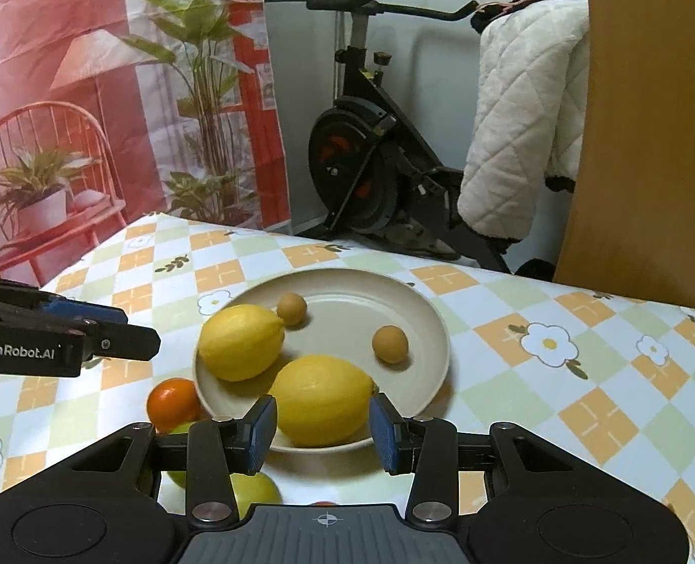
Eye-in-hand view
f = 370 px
Check whether the distance from the camera to the surface at [443, 168] exceeds 36 centimeters. yes
What's the z-distance of the surface at [386, 74] from the camera (cm)? No need to be exact. 129 centimeters
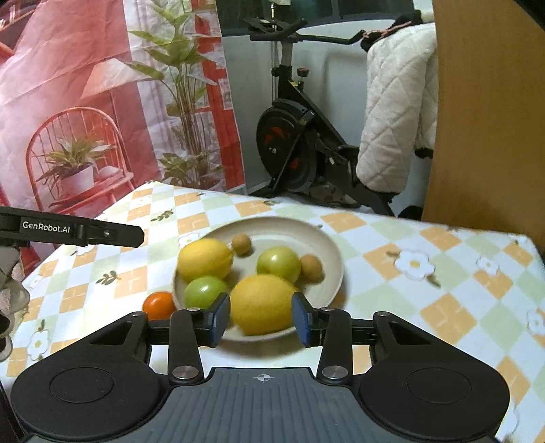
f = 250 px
Check whether the distance from the camera to the surface at [408, 216] exceeds 45 centimeters. yes
What's the z-distance of the surface at [223, 260] from the camera (cm)? No need to be exact. 28 centimeters
